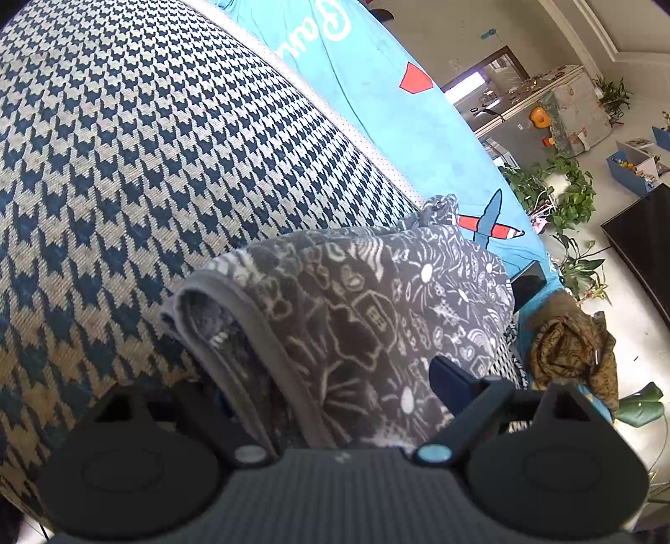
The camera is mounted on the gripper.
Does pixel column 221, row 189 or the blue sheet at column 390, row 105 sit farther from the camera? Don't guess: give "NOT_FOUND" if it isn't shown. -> the blue sheet at column 390, row 105
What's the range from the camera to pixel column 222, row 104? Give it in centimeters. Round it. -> 25 centimetres
